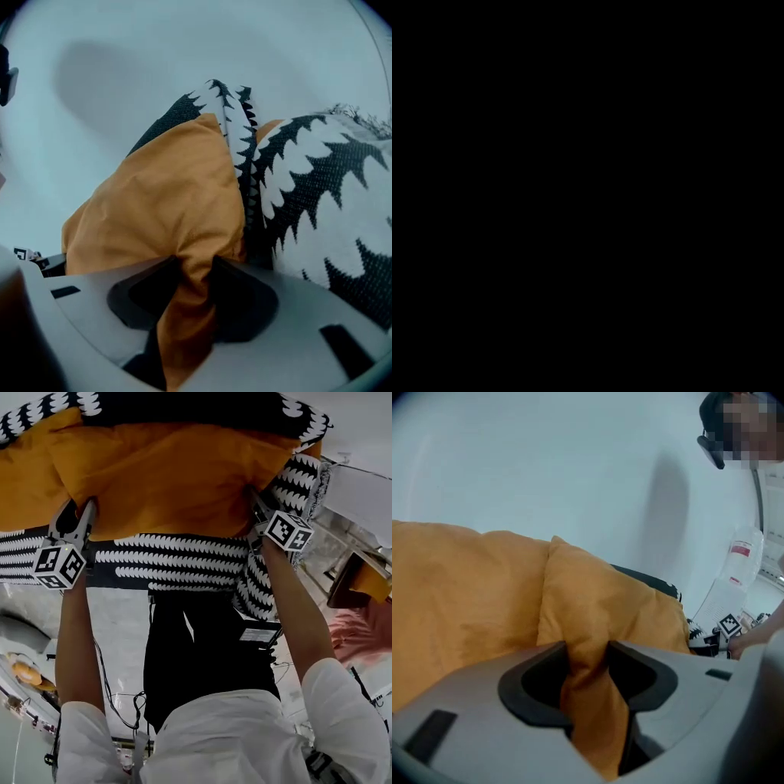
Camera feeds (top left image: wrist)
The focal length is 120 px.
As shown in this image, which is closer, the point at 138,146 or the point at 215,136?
the point at 215,136

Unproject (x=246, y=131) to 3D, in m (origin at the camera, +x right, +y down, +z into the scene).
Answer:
(0.070, -0.089, 0.140)

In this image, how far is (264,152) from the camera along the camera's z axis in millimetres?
126

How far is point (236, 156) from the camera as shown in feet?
0.483

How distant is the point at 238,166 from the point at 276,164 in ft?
0.162

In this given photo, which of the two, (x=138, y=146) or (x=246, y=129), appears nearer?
(x=246, y=129)

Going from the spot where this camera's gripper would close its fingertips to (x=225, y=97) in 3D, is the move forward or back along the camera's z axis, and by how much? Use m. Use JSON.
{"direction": "forward", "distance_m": 0.033}

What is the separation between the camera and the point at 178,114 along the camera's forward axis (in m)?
0.172

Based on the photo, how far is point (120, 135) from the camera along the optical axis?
259 mm

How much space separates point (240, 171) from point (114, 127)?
33.2 centimetres

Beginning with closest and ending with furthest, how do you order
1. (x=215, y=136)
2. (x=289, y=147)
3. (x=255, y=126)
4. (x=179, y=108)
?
1. (x=289, y=147)
2. (x=215, y=136)
3. (x=179, y=108)
4. (x=255, y=126)

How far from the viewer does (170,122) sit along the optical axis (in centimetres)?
18.0

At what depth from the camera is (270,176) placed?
10.9 centimetres

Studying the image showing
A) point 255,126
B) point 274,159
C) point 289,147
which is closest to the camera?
point 289,147

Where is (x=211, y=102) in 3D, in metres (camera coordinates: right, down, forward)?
(0.023, -0.141, 0.147)

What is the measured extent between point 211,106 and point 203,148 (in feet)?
0.270

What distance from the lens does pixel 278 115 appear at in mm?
182

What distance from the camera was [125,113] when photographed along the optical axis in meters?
0.228

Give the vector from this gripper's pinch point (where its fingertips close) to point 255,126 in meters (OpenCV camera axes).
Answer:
(0.133, -0.204, 0.103)

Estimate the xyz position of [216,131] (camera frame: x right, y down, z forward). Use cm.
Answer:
(2.7, -8.7, 14.3)

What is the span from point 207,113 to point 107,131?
0.951 feet

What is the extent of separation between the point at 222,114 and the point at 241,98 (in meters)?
0.091

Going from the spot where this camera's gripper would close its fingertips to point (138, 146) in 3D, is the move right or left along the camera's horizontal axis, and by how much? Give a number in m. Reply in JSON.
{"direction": "left", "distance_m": 0.119}

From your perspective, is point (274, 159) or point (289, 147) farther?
point (274, 159)

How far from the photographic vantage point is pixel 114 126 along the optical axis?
24.6 cm

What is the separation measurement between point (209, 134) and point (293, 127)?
92mm

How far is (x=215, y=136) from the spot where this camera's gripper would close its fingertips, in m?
0.139
